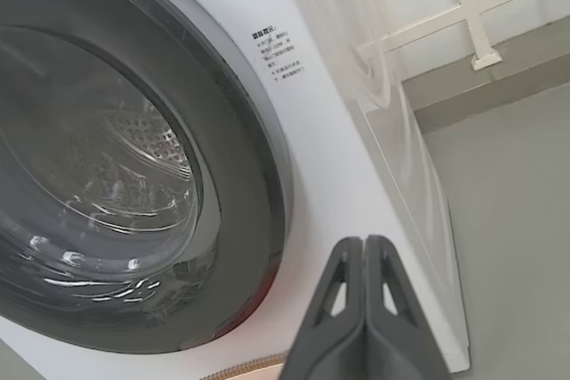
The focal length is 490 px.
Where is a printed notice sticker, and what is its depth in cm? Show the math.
Position in the image: (275, 46)
Endpoints: (265, 26), (289, 77)
Apparent size = √((289 − 265)² + (77 − 26)²) = 56 px
Real size ≈ 4.6 cm
Distance from the camera = focal length × real size ÷ apparent size = 490 × 4.6 ÷ 56 = 40.2 cm
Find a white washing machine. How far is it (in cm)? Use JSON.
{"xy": [45, 29], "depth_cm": 40.3}
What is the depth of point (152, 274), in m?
0.555
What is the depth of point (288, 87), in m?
0.428
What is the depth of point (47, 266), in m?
0.573
